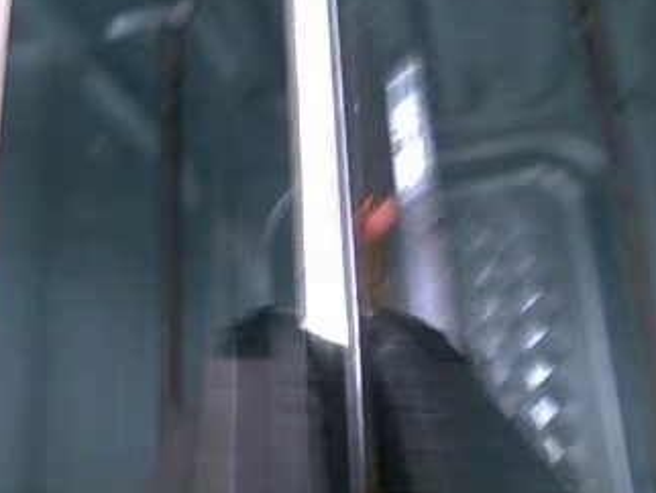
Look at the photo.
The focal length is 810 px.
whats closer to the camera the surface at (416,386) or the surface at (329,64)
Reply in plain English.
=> The surface at (416,386), it seems.
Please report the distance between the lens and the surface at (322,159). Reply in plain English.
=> It's about 9.5 cm away.
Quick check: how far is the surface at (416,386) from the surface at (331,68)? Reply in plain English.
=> Approximately 4.4 cm.
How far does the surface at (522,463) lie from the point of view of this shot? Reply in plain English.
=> About 6.7 cm.
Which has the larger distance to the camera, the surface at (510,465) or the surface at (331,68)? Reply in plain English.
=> The surface at (331,68) is more distant.
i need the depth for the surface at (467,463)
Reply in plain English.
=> 6.6 cm.
